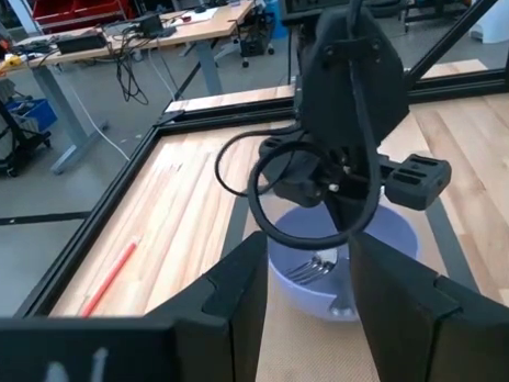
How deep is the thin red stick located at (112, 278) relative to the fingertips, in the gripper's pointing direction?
0.309 metres.
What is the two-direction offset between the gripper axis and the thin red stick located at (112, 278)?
0.235 metres left; 0.222 metres down.
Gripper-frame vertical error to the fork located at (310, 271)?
0.161 metres down.
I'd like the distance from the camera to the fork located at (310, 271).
0.384 metres.
